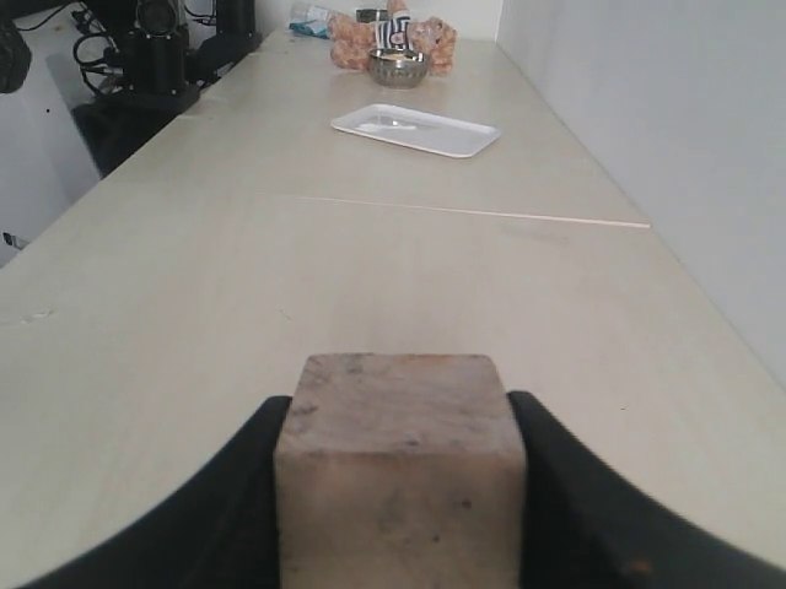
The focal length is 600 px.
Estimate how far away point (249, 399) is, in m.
0.448
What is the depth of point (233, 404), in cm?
44.2
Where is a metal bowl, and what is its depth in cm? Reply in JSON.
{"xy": [400, 68], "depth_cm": 131.0}
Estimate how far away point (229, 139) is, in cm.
93.7
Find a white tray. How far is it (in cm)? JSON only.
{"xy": [415, 129], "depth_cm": 105.9}
